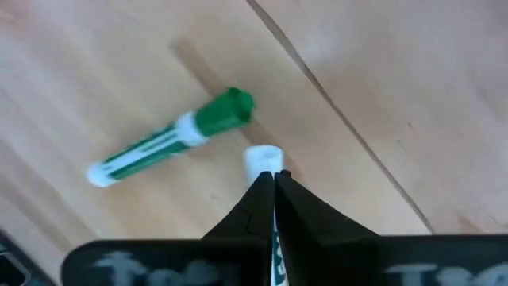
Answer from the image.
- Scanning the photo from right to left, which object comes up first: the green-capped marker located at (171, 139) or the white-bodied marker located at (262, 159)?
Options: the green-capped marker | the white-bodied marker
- the white-bodied marker
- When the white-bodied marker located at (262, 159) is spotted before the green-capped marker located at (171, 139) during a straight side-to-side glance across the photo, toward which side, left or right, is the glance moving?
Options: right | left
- left
